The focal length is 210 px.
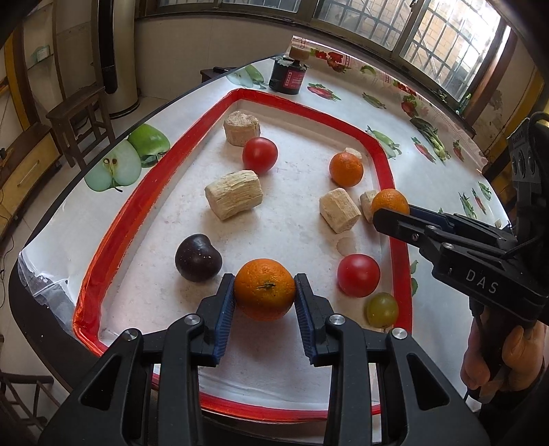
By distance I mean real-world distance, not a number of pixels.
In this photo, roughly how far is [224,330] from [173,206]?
106mm

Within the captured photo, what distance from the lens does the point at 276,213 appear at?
17.1 cm

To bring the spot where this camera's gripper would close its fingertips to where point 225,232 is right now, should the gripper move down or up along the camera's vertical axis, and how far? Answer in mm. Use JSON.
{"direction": "up", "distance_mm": 30}

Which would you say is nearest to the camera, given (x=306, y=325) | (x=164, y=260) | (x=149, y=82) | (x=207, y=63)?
(x=306, y=325)

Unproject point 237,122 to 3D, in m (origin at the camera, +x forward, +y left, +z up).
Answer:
(0.188, 0.025, 0.100)

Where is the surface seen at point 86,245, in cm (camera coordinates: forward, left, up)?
(11.7, 13.3, -1.5)

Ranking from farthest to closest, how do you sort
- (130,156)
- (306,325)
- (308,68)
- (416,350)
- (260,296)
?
(308,68) → (130,156) → (260,296) → (306,325) → (416,350)

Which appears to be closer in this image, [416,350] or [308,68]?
[416,350]

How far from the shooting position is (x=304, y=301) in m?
0.094

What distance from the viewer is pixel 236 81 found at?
284mm

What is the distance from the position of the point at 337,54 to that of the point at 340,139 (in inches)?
14.77

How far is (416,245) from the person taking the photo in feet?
0.372

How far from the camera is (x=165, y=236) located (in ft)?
0.451

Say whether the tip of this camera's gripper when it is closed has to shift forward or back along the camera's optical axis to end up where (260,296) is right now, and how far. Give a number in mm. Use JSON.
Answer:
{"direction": "back", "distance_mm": 28}

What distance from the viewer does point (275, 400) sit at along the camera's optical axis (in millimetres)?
97

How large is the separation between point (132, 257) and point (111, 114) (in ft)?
6.529

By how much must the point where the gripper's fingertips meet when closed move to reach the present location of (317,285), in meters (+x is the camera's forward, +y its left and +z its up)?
(0.016, -0.039, -0.009)

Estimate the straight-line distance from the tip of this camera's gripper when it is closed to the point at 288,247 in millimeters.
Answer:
37

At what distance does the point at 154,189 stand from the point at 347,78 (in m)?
0.612

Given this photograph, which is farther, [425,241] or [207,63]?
[207,63]

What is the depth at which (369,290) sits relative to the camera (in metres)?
0.131

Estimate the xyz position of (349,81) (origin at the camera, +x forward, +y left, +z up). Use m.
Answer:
(0.476, -0.250, 0.419)

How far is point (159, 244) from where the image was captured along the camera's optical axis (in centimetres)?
13.3

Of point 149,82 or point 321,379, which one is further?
point 149,82

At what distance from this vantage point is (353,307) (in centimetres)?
14.3

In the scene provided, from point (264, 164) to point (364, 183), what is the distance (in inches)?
5.09
